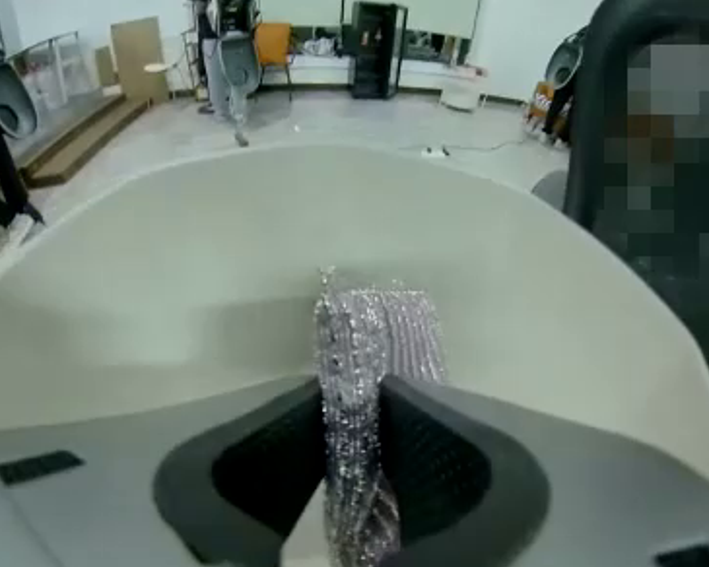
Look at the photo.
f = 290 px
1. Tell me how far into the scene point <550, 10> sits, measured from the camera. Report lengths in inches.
Somewhere near 86.4 in.
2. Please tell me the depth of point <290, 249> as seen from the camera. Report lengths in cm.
Somewhere near 18.3 cm.
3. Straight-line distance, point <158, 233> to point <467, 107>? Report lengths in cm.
I'd say 375.1 cm.
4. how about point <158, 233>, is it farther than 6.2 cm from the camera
yep
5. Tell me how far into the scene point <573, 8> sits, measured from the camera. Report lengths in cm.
Close to 207.2 cm.
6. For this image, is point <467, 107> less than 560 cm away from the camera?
yep
